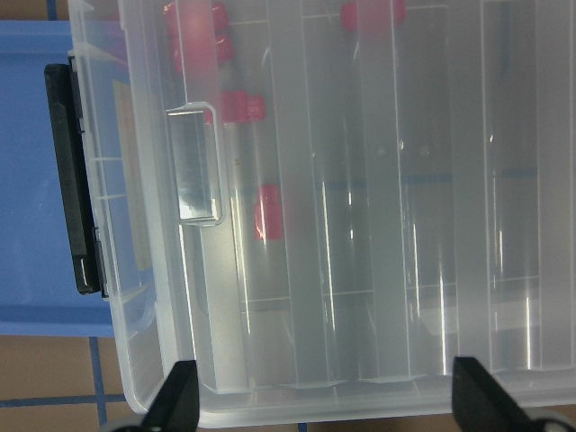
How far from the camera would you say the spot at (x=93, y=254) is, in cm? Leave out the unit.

32.8

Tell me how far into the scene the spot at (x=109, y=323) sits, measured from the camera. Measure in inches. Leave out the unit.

18.3

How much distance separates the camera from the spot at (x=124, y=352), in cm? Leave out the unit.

31.2

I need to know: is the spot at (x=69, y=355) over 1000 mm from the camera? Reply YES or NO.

NO.

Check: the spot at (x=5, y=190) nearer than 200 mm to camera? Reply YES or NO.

NO.

